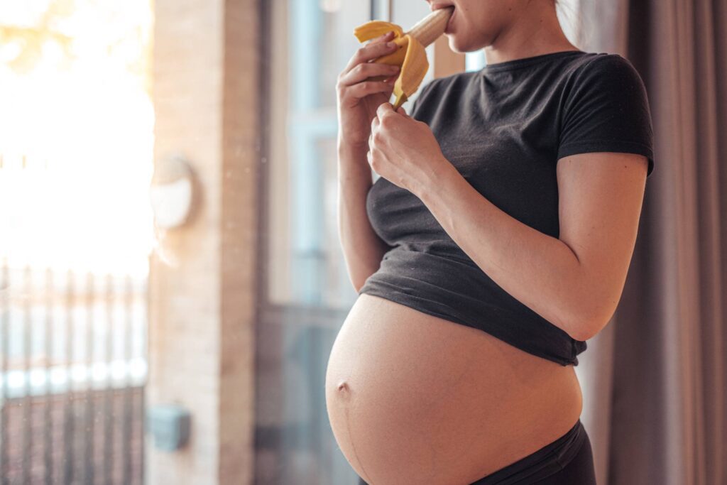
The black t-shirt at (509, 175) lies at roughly 99 cm from the camera.
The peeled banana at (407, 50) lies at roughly 105 cm from the camera.
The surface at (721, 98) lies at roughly 145 cm from the camera.
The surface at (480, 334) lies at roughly 97 cm from the camera.
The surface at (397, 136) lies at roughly 97 cm from the camera.
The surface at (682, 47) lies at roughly 139 cm from the camera.
